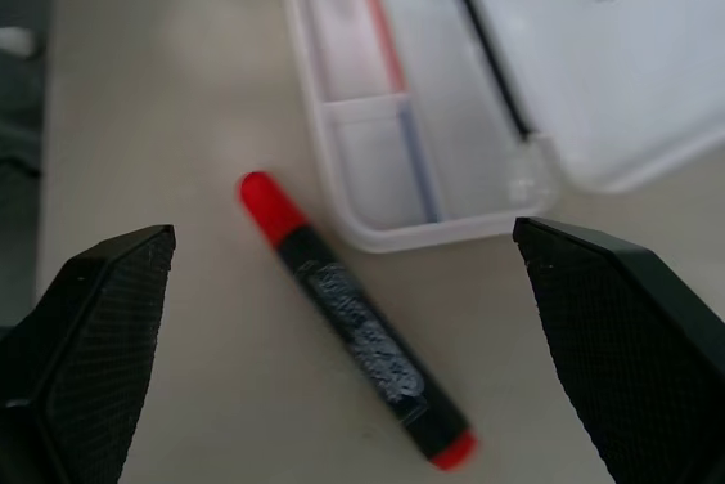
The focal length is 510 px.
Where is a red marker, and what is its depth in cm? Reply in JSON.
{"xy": [406, 386], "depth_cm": 16.7}
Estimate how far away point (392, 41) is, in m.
0.236
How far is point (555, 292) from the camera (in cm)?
8.7
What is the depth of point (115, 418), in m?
0.071
